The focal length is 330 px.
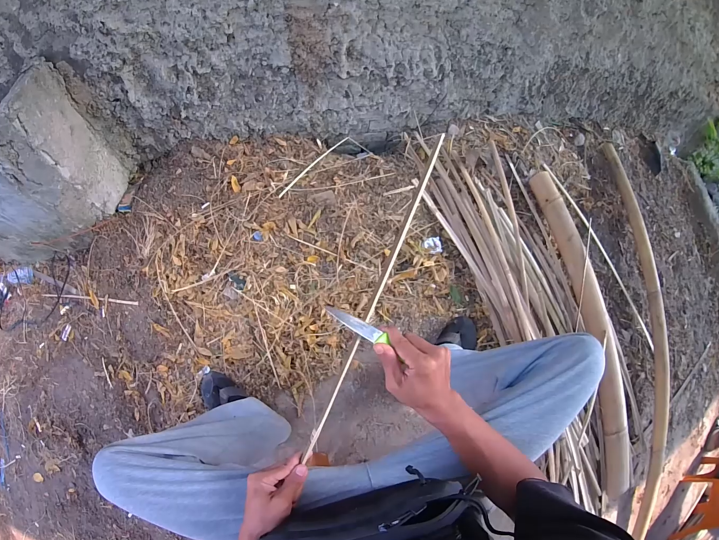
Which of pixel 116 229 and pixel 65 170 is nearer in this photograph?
pixel 65 170

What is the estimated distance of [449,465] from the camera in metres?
0.421

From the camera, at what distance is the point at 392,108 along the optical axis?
0.929m

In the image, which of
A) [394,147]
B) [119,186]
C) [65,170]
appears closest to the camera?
[65,170]

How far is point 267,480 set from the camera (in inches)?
13.61

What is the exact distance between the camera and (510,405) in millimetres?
442

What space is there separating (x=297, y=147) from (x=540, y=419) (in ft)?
3.118

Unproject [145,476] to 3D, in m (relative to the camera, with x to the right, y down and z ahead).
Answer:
(-0.294, 0.308, 0.326)

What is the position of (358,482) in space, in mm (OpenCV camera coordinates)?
(9, 313, 411)

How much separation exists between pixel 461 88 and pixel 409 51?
0.763 ft

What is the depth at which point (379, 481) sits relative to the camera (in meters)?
0.411

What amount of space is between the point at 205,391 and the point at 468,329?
27.91 inches

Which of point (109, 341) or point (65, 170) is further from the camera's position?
point (109, 341)

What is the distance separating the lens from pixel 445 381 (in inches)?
15.99

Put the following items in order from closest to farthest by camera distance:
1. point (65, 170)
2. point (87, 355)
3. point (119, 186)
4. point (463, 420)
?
point (463, 420) < point (65, 170) < point (87, 355) < point (119, 186)

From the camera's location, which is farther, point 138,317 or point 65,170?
point 138,317

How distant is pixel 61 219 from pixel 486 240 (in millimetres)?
1228

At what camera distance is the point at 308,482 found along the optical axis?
0.414 metres

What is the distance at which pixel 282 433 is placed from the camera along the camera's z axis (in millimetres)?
689

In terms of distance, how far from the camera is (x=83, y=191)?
2.054 ft

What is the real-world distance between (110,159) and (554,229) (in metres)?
1.408

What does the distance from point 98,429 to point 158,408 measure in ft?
0.845

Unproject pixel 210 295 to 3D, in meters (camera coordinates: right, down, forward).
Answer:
(-0.401, 0.073, 0.816)
